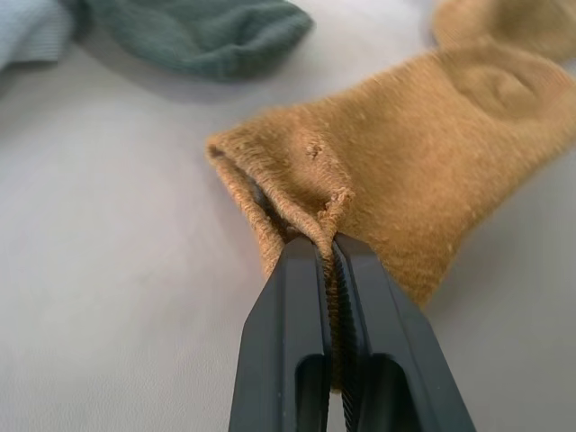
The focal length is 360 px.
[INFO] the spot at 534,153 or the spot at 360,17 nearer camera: the spot at 534,153
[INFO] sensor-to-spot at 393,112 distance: 13.9 cm
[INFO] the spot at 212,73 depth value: 14.2 cm
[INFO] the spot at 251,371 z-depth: 5.7 cm
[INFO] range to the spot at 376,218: 11.3 cm
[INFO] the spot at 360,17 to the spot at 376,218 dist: 12.5 cm
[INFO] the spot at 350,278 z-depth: 7.3 cm
